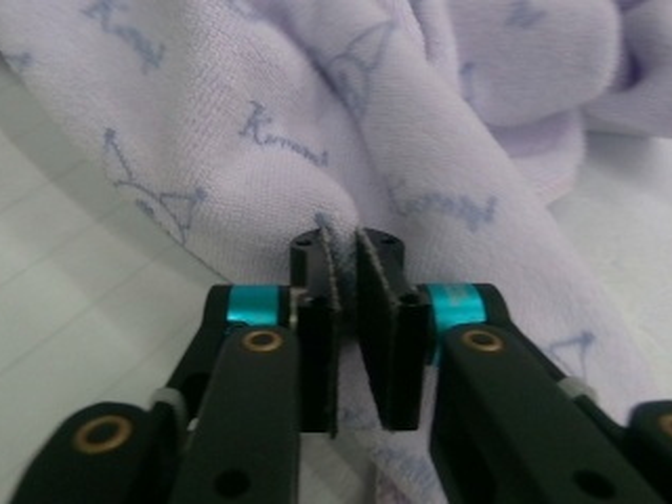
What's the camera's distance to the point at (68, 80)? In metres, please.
Roughly 0.092 m.
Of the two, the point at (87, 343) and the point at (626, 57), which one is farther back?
The point at (626, 57).
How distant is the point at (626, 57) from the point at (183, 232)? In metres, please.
Roughly 0.140 m.
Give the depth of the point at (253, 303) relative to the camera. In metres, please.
Roughly 0.078 m.
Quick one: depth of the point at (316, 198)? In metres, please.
Roughly 0.095 m.
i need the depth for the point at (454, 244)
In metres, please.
Roughly 0.094 m.
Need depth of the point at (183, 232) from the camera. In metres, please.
Roughly 0.108 m.
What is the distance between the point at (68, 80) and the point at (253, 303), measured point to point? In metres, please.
Roughly 0.064 m.
